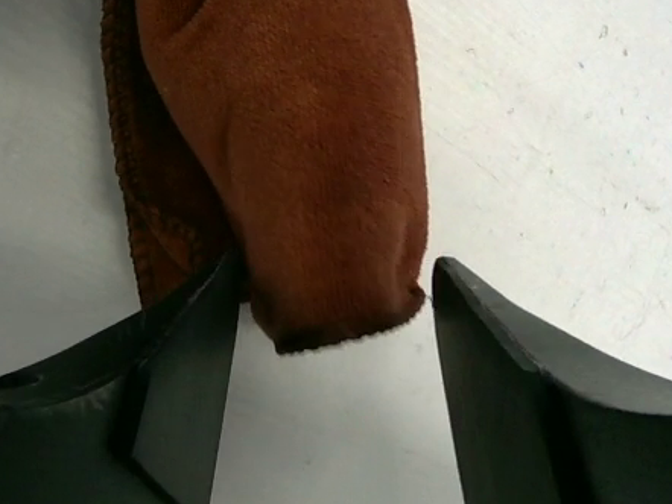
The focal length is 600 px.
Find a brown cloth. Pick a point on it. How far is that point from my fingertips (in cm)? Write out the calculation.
Where the fingertips would meet: pixel (335, 272), depth ≈ 14.9 cm
Brown cloth: pixel (259, 55), depth ≈ 14.3 cm
Forward = object depth − fingertip depth = 14.3 − 14.9 = -0.6 cm
Right of the fingertips ≈ -1.8 cm
Down from the fingertips ≈ -5.3 cm
Distance = √(forward² + right² + down²) = √((-0.6)² + (-1.8)² + (-5.3)²) = 5.6 cm
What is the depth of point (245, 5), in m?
0.14
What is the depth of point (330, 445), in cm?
21.0
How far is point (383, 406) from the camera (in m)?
0.22
